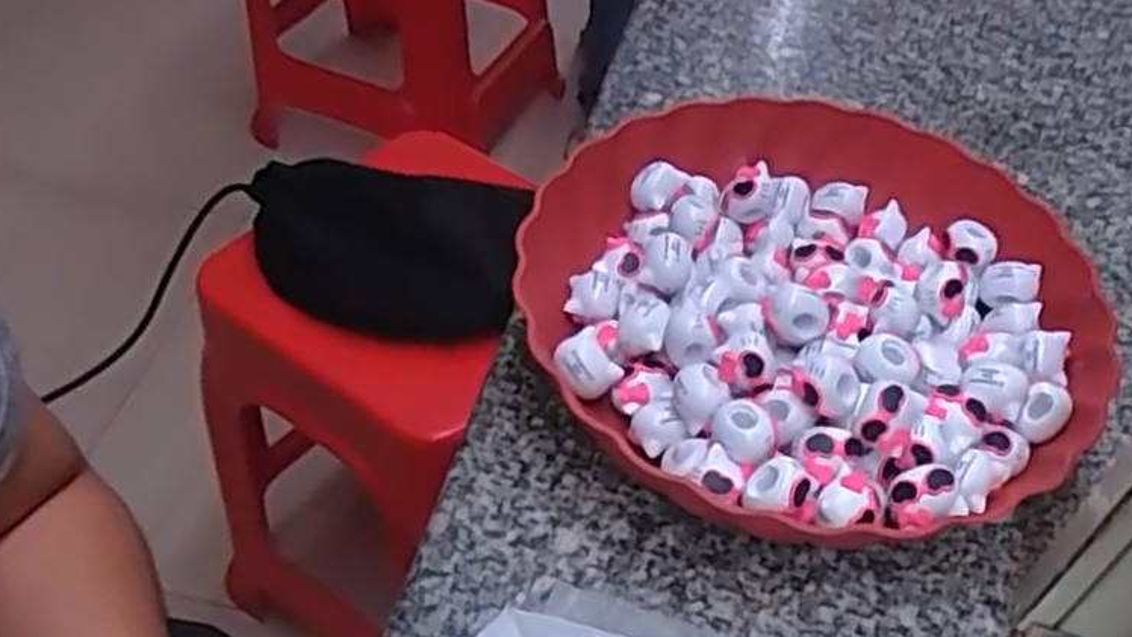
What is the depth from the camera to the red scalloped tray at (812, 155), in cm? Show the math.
Edges: (521, 317), (1114, 317)
Real size parallel to the image plane ≈ 25.4 cm
Size in pixels = 1114 - 521 = 593 px
Focal length ≈ 1000 px
Depth = focal length * real size / size in pixels = 1000 * 25.4 / 593 = 42.8 cm
